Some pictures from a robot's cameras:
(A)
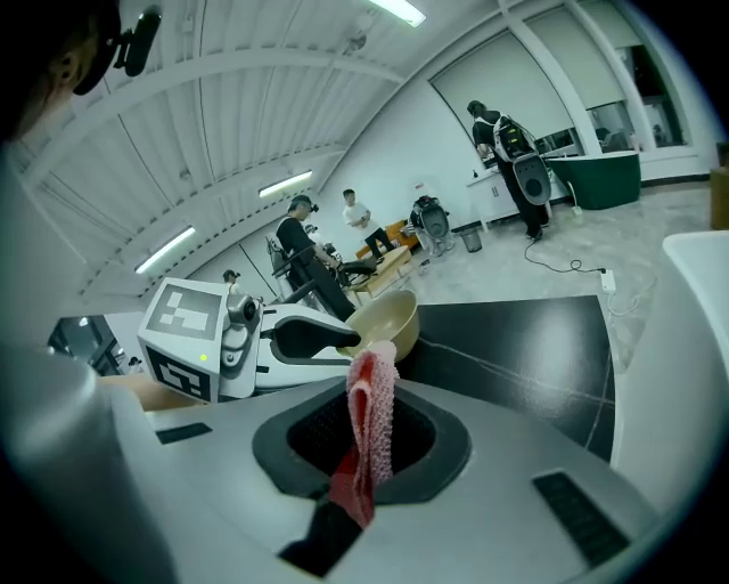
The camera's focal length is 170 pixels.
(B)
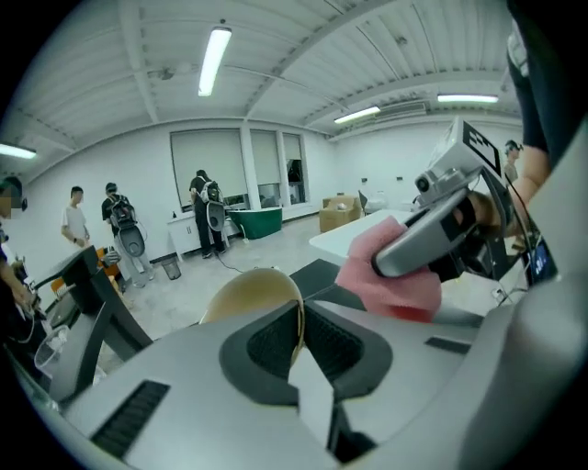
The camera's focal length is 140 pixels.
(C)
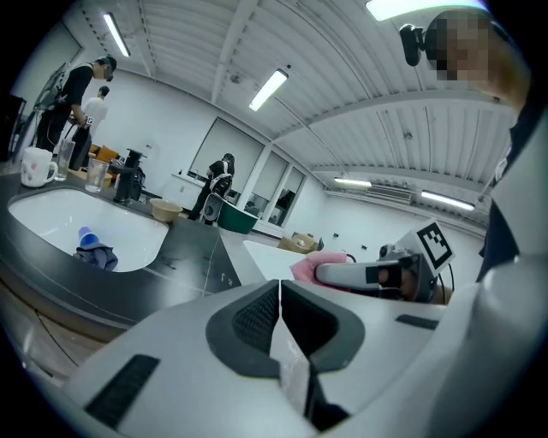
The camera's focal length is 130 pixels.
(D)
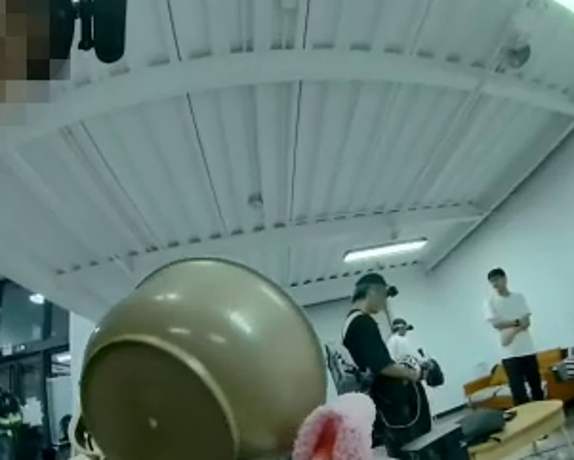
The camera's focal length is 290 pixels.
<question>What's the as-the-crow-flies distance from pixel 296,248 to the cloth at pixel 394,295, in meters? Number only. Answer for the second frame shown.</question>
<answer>2.24</answer>
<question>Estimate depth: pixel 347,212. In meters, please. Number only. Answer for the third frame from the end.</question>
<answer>2.54</answer>
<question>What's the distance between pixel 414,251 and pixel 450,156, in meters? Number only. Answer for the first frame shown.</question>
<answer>1.90</answer>
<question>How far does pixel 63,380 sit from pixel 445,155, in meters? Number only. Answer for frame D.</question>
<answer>6.18</answer>
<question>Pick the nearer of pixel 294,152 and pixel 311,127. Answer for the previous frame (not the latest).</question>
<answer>pixel 311,127</answer>
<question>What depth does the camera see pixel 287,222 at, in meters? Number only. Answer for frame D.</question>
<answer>3.39</answer>
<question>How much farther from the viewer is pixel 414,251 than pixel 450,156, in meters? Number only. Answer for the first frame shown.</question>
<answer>1.21</answer>
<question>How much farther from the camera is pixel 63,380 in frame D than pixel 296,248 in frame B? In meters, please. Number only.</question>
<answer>1.36</answer>
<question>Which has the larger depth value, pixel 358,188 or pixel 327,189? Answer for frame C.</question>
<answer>pixel 327,189</answer>
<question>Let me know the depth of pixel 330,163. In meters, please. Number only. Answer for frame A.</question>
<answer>3.62</answer>
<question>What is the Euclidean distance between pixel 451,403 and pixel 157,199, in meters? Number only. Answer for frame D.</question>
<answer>5.06</answer>
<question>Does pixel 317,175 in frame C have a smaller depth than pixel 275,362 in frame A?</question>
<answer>nope</answer>
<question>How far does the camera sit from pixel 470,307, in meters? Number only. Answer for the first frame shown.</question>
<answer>0.21</answer>
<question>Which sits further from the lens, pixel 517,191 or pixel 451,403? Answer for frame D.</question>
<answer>pixel 451,403</answer>
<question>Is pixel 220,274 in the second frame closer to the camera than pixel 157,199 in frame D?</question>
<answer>yep</answer>
